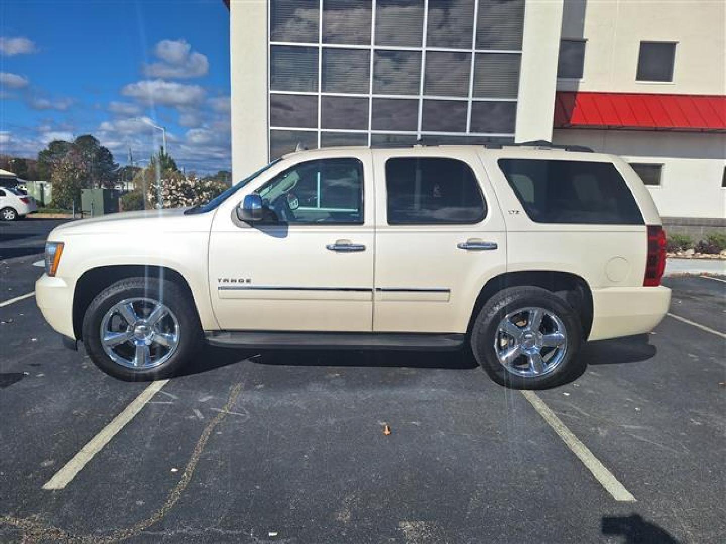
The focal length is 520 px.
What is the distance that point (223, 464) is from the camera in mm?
3102

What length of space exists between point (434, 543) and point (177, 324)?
2.68m

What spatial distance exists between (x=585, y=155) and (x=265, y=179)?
8.74ft

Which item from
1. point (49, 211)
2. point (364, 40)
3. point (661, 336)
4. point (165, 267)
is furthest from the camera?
point (49, 211)

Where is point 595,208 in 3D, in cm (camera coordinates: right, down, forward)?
(191, -52, 426)

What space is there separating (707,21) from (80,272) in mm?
17194

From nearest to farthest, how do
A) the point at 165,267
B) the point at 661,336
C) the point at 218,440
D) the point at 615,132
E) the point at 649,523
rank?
1. the point at 649,523
2. the point at 218,440
3. the point at 165,267
4. the point at 661,336
5. the point at 615,132

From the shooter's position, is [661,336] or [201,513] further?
[661,336]

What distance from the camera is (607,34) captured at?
47.5 ft

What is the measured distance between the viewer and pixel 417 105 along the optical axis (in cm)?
1252

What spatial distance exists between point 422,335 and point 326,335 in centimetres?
79

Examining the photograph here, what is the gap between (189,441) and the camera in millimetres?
3367

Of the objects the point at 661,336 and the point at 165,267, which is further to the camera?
the point at 661,336

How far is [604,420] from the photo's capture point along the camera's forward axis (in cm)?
383

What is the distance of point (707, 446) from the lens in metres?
3.47

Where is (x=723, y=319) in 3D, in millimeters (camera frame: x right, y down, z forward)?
(4883, 645, 7035)

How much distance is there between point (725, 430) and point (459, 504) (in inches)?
89.7

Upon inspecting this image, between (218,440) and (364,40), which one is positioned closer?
(218,440)

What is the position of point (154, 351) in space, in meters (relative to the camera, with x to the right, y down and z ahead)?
(-1.75, 0.67, 4.36)

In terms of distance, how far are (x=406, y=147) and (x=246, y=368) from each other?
2.41m

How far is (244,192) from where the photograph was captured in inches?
165

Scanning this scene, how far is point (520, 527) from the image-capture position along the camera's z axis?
8.54 ft

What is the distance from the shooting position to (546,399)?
416cm
